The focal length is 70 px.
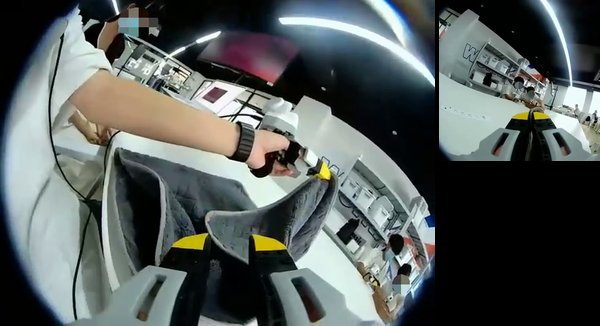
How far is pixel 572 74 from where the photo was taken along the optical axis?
332.2 cm

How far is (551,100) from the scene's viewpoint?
73.61 inches

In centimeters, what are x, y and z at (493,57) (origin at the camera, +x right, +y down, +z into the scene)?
(-96.2, -83.9, 239.0)

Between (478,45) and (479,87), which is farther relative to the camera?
(479,87)

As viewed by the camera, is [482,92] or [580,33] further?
[482,92]

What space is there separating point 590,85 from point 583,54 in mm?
3176

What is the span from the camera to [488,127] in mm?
260

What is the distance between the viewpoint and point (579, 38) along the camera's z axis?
1.269 m

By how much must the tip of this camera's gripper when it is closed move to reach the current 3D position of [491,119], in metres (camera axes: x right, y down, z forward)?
(-0.186, 0.174, 0.224)

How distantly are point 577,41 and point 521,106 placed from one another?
8.104 ft

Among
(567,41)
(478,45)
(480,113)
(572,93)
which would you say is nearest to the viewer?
(480,113)

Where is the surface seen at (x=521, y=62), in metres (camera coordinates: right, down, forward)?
(0.071, -0.642, 2.542)

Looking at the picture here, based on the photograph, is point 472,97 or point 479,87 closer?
point 472,97

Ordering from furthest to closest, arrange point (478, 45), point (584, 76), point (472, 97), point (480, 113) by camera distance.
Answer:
point (584, 76) > point (478, 45) > point (472, 97) > point (480, 113)

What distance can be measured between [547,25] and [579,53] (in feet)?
5.257

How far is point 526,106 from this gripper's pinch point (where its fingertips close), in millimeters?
1115

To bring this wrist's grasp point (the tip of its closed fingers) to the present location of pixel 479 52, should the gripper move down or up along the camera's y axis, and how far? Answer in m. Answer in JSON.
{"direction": "up", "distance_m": 0.754}

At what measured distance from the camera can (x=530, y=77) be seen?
11.786 ft

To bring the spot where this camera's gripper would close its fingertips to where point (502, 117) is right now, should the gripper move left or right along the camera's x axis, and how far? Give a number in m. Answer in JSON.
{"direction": "left", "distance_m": 0.143}

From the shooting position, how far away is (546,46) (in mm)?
2362

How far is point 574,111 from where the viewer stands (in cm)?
266.7

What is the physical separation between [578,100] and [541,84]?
3.405 metres

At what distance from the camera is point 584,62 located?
1.993 meters

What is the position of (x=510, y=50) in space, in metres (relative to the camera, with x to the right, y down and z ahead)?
(-0.450, -1.303, 2.901)

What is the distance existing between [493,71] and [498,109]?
2.119 meters

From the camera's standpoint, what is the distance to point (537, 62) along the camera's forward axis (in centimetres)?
367.5

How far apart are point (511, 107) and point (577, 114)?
12.668ft
